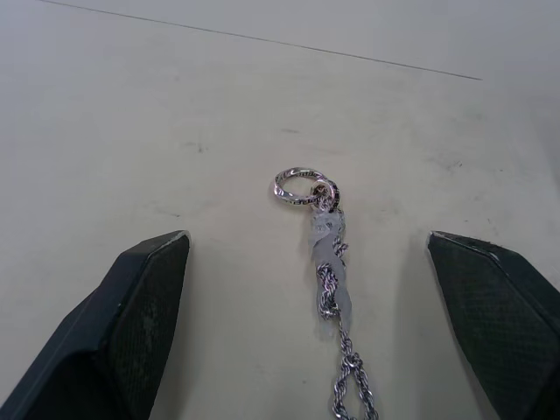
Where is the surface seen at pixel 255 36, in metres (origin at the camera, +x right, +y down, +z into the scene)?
(-0.014, -0.097, 0.192)

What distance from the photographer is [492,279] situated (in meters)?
0.070

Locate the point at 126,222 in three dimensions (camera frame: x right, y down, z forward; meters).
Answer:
(-0.048, 0.004, 0.107)

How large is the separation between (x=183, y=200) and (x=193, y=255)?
0.86 inches

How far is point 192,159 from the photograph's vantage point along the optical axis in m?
0.126

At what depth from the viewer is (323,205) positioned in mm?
113

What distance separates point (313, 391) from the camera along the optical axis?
0.262 feet

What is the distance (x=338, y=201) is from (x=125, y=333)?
2.96 inches

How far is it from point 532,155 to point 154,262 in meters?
0.144

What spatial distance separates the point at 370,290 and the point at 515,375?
0.037m

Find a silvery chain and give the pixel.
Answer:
(328, 272)

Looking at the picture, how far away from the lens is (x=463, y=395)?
8.1 centimetres

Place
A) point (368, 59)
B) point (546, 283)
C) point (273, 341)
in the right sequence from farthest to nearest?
1. point (368, 59)
2. point (273, 341)
3. point (546, 283)

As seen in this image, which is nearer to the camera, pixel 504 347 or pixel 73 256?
pixel 504 347

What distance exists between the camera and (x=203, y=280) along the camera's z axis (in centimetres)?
9.6

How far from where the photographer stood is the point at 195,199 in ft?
0.375

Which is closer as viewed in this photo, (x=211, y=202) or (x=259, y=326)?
(x=259, y=326)

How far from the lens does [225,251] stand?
0.334ft
